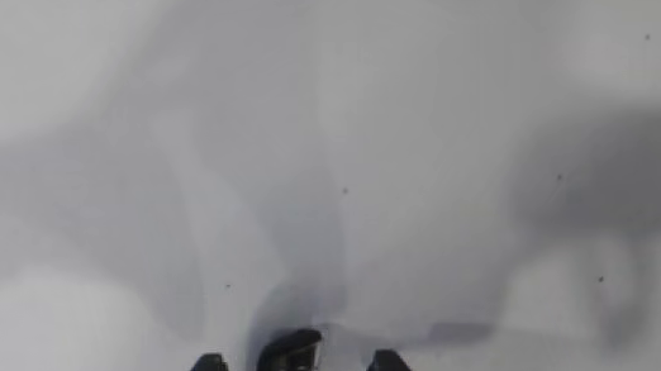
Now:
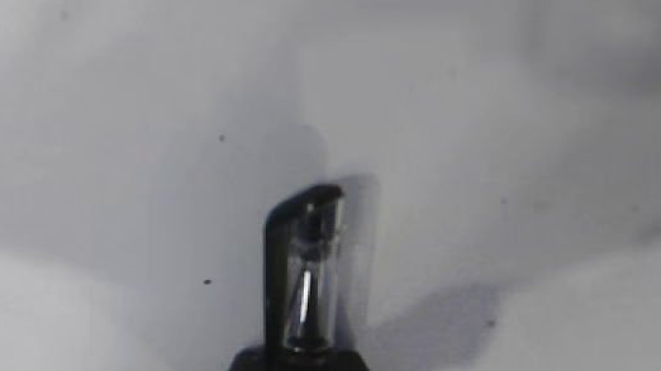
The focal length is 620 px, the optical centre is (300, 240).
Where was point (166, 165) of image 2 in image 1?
[184, 301]
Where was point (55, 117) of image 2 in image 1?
[103, 257]
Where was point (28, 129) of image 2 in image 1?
[79, 264]
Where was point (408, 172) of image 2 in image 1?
[372, 325]
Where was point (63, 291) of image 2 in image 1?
out of view
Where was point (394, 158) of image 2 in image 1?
[362, 314]
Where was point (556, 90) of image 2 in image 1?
[484, 276]
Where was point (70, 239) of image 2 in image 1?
[95, 354]
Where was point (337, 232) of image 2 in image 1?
[315, 368]
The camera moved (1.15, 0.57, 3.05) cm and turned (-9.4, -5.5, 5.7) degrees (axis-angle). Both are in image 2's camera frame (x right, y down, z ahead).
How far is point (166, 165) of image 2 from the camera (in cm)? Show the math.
In image 1: (184, 301)
Lens distortion: small
With the camera's turn undone = (184, 301) rotated by (9.4, 5.5, -5.7) degrees = (247, 207)
Disparity in x = 247 - 166 = 81 px
Pixels from centre = 247 - 300 = -53 px
Depth = (focal length * move right - pixels from centre * move ahead) / disparity = (620 * 1.15 - (-53) * 3.05) / 81 = (713 - (-161.65)) / 81 = 874.65 / 81 = 10.8 cm
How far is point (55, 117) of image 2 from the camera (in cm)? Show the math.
In image 1: (103, 257)
Lens distortion: small
With the camera's turn undone = (103, 257) rotated by (9.4, 5.5, -5.7) degrees = (163, 172)
Disparity in x = 163 - 55 = 108 px
Pixels from centre = 163 - 300 = -137 px
Depth = (focal length * move right - pixels from centre * move ahead) / disparity = (620 * 1.15 - (-137) * 3.05) / 108 = (713 - (-417.85)) / 108 = 1130.85 / 108 = 10.5 cm
